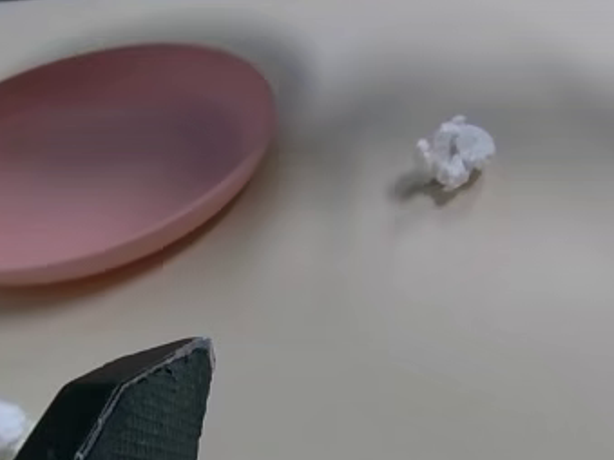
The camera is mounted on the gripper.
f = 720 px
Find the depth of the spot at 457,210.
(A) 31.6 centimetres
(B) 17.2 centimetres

(A) 31.6 centimetres

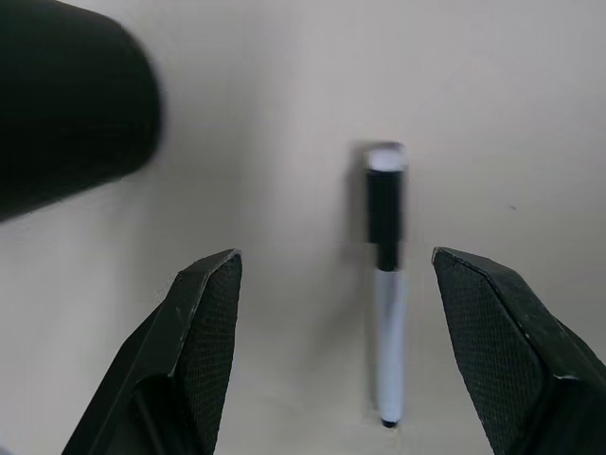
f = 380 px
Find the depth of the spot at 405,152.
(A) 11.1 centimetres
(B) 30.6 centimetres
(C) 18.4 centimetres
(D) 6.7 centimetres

(A) 11.1 centimetres

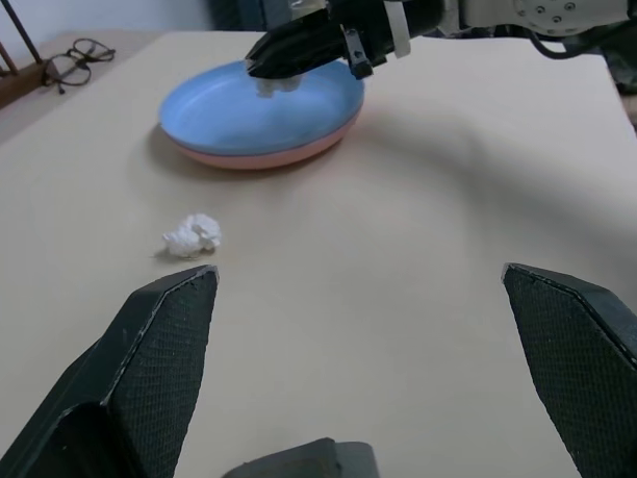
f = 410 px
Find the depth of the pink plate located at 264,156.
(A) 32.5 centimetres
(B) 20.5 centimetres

(A) 32.5 centimetres

